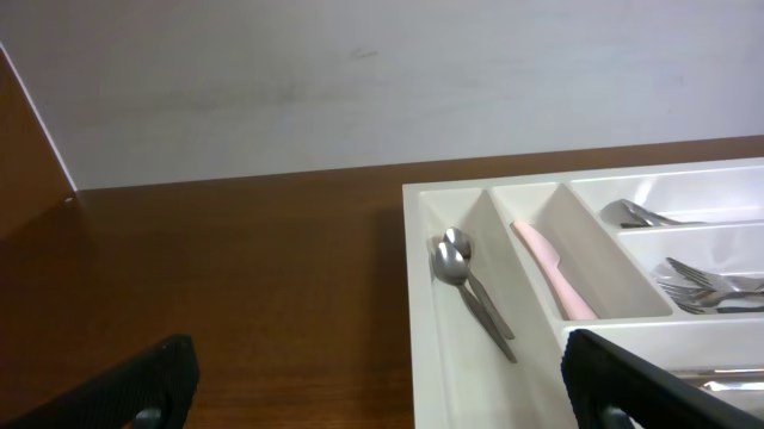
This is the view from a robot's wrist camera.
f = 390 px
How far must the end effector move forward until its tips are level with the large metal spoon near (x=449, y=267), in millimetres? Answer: 234mm ahead.
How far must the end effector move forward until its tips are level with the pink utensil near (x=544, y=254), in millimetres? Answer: 256mm ahead.
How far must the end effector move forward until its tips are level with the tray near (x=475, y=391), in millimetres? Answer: 115mm ahead.
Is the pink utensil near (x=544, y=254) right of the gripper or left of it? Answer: Right, that's it.
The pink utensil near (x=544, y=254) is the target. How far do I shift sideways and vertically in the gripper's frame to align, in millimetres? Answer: You'd move 160mm right and 131mm down.
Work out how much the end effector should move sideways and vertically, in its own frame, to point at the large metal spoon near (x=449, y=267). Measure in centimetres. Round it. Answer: Move the gripper 6cm right and 13cm down.
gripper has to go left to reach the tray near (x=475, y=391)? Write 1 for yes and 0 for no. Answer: 0
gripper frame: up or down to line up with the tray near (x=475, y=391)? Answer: Go down.
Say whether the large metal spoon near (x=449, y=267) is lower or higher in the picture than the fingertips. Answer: In the picture, the large metal spoon near (x=449, y=267) appears higher than the fingertips.
